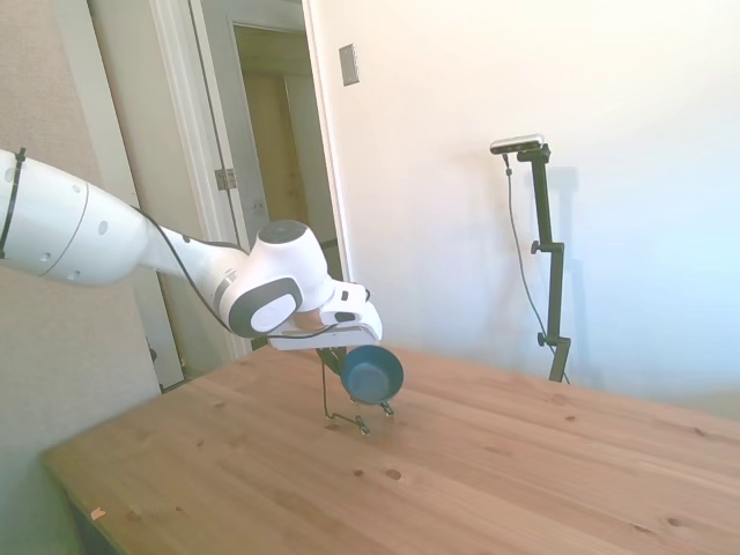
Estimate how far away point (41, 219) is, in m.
0.42
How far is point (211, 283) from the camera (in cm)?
65.9
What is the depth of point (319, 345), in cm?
79.9
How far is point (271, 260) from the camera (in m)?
0.63
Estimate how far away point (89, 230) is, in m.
0.45
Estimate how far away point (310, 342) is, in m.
0.80
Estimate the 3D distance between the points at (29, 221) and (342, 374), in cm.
57.2
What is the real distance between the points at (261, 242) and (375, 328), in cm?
24.0
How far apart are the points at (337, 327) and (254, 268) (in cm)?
19.9
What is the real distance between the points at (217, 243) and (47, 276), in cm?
27.3
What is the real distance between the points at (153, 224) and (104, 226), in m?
0.13
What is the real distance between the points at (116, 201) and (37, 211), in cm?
8.3
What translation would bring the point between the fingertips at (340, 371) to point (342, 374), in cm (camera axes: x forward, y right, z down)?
-1.4, 0.5, 0.1
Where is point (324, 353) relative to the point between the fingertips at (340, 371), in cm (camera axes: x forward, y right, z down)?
-5.4, -2.6, -4.5
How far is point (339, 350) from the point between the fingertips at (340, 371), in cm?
8.0
